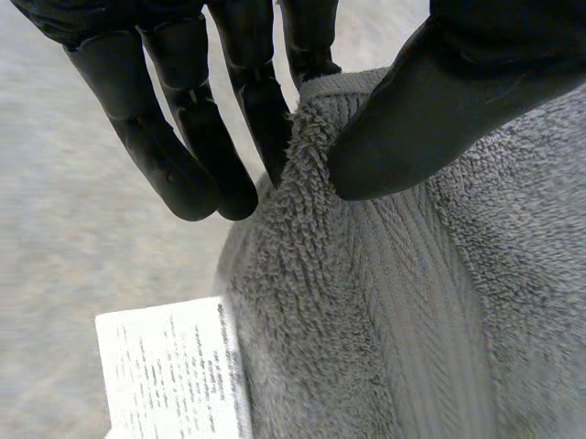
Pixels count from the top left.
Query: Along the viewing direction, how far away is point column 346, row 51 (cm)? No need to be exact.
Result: 75
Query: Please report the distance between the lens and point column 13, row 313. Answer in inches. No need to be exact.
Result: 20
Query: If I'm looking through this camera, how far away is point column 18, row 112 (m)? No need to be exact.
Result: 0.49
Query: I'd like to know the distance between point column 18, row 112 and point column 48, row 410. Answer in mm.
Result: 430
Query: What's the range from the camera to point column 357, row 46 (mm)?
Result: 760
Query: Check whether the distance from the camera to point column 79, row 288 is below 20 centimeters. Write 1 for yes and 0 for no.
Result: 0
